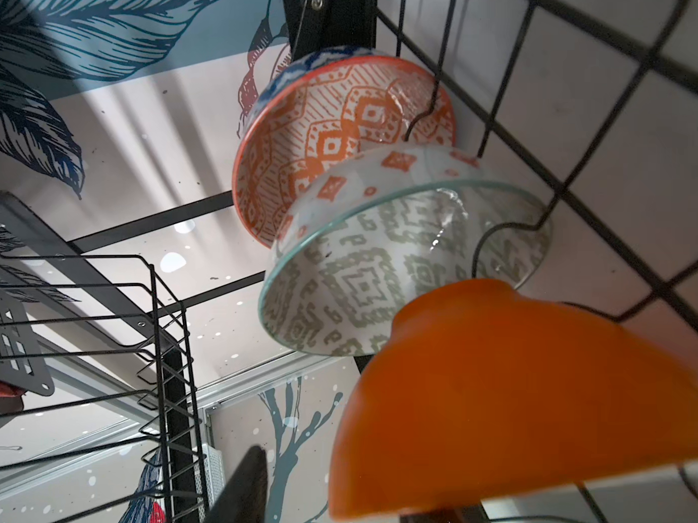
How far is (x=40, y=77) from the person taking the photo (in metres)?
0.24

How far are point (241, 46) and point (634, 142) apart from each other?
28.0 centimetres

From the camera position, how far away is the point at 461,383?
81 mm

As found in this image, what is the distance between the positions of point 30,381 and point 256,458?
0.891ft

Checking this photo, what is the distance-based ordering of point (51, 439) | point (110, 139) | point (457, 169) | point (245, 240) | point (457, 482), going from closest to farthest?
point (457, 482)
point (457, 169)
point (110, 139)
point (245, 240)
point (51, 439)

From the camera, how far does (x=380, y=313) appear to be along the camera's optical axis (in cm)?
18.4

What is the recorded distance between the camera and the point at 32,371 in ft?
0.84

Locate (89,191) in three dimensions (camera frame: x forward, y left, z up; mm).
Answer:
(312, 248, 62)

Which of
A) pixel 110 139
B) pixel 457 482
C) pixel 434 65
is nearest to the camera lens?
pixel 457 482

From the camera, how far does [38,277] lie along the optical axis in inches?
14.04

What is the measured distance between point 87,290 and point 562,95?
11.29 inches

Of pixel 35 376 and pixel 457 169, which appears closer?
pixel 457 169

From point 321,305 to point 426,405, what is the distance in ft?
0.32

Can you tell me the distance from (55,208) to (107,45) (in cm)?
16.0

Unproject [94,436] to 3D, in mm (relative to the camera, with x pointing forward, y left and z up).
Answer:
(612, 483, -311)

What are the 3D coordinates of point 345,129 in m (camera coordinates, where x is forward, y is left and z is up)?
(0.161, 0.002, 0.058)

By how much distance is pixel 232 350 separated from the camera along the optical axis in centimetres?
61.4

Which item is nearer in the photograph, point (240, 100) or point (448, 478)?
point (448, 478)

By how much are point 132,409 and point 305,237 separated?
585 mm

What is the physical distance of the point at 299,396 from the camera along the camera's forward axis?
26.87 inches

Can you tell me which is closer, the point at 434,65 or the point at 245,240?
the point at 434,65

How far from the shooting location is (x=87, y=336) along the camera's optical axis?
1.471 ft

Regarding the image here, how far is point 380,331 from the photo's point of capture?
0.611 ft
